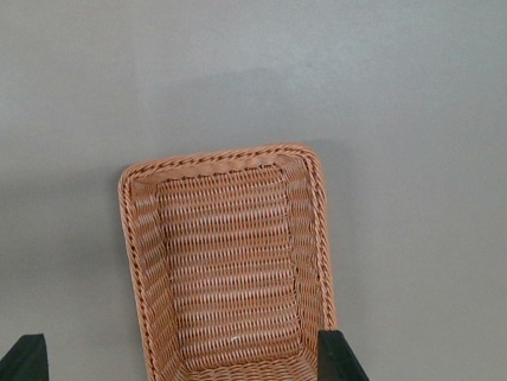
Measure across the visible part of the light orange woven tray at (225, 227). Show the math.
True span ≈ 24.3 cm
Edges: (135, 294), (330, 269)
Span in the image = √((330 − 135)² + (294 − 269)²) = 197 px
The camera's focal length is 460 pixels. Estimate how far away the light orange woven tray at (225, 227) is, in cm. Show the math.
Depth = focal length × true span ÷ span in the image = 460 × 24.3 ÷ 197 = 56.7 cm
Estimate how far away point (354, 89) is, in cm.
58.1
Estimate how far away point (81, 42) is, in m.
0.583
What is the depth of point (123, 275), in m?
0.624
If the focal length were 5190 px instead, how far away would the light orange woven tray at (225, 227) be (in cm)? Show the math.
Depth = focal length × true span ÷ span in the image = 5190 × 24.3 ÷ 197 = 640.2 cm
